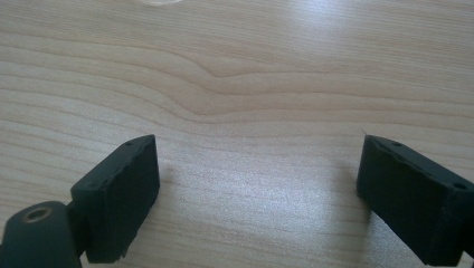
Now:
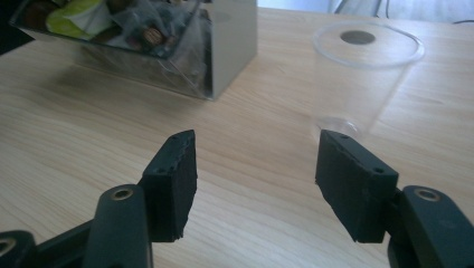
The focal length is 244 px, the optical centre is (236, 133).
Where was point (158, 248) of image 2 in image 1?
out of view
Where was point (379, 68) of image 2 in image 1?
out of view
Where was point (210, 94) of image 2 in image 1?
out of view
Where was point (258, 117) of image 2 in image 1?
out of view
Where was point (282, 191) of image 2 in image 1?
[72, 60]
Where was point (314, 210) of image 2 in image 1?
[113, 76]
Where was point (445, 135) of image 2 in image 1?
out of view
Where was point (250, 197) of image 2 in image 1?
[22, 74]
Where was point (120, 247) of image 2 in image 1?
on the gripper
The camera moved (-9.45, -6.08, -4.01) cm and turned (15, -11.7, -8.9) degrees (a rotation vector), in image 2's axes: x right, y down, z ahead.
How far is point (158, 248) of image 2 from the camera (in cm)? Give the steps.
Match in image 1: out of view, so can't triangulate
Depth ≈ 17.3 cm
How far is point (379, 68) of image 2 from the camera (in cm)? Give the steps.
Match in image 1: out of view, so can't triangulate
Depth ≈ 15.8 cm
